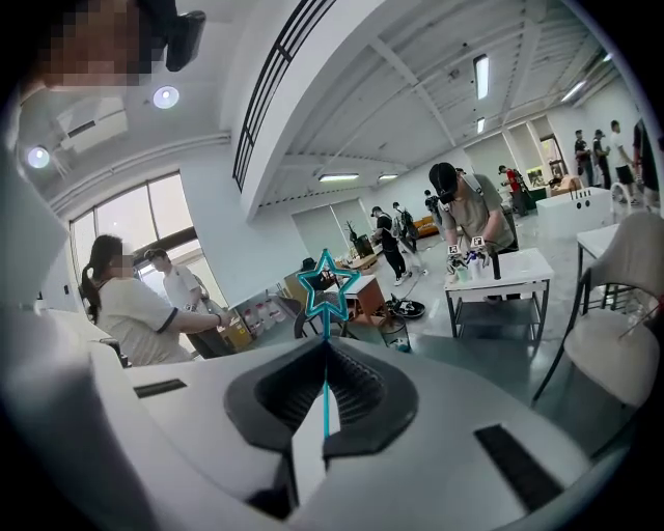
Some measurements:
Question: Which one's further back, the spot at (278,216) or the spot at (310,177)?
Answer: the spot at (278,216)

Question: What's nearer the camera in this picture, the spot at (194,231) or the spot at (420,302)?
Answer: the spot at (420,302)

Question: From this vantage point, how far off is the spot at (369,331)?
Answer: 1.67 m

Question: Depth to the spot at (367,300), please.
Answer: 1.72 m

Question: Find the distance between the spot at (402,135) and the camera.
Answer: 2.70 m

